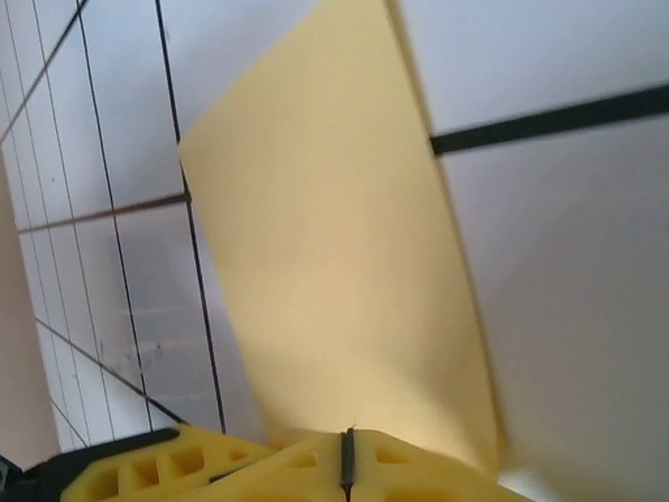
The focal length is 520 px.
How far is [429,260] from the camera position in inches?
3.93

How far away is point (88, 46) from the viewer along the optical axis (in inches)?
10.12

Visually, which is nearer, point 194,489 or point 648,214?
point 648,214

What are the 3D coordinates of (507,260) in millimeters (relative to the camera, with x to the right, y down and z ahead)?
(29, 2, 86)

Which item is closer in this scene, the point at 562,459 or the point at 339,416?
the point at 562,459

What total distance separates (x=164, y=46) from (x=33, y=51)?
0.800ft

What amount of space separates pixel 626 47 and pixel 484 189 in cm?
2.9

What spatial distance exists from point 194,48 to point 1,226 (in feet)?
1.880

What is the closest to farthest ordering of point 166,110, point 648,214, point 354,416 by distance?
point 648,214 < point 354,416 < point 166,110

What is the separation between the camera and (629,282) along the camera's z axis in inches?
2.80

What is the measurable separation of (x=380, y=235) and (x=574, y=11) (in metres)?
0.054

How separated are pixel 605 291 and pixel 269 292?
0.321 feet

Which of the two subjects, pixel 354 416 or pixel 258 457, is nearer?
pixel 354 416

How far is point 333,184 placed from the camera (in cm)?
12.0

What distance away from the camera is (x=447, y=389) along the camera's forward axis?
0.101 m

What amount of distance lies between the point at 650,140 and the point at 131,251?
236 mm

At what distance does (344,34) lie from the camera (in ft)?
0.358

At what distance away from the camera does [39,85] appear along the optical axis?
36.2 cm

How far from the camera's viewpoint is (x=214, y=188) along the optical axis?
16.9 cm

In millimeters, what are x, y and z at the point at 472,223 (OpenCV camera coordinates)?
(24, -5, 91)

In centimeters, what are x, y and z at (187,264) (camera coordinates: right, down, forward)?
(-5.7, 0.5, 19.8)

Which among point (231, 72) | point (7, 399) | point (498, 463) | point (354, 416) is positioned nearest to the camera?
point (498, 463)

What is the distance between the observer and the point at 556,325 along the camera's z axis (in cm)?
8.1
